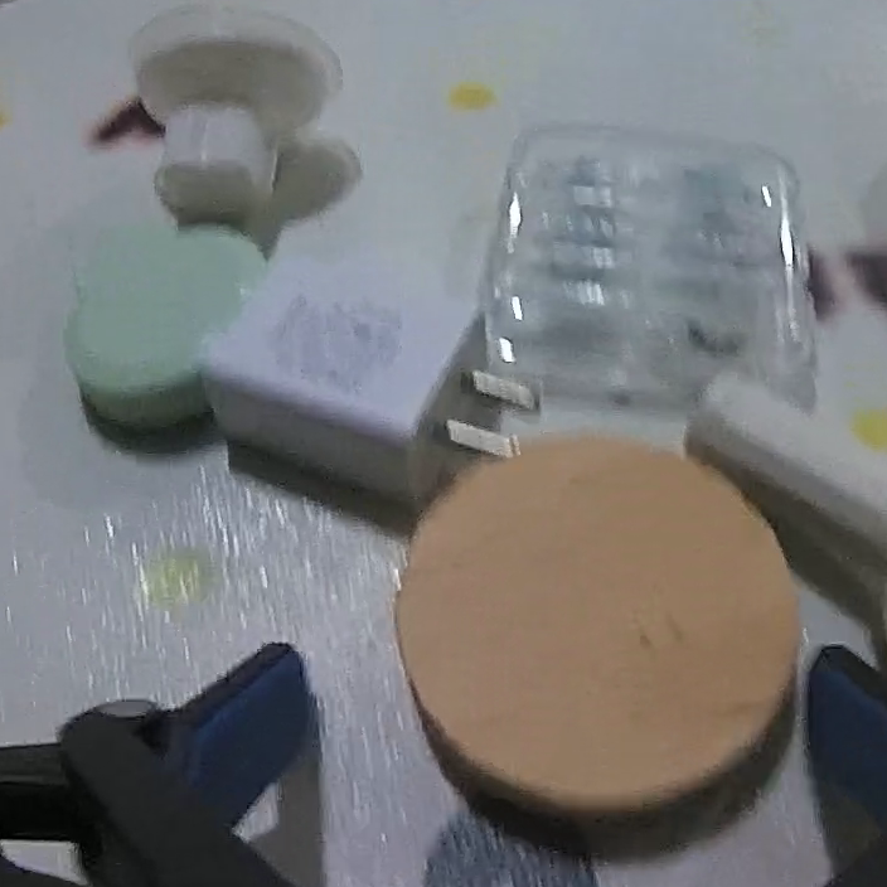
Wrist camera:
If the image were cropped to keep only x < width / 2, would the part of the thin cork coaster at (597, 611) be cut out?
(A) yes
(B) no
(A)
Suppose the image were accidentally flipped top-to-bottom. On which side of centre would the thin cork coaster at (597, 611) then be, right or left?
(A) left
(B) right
(B)
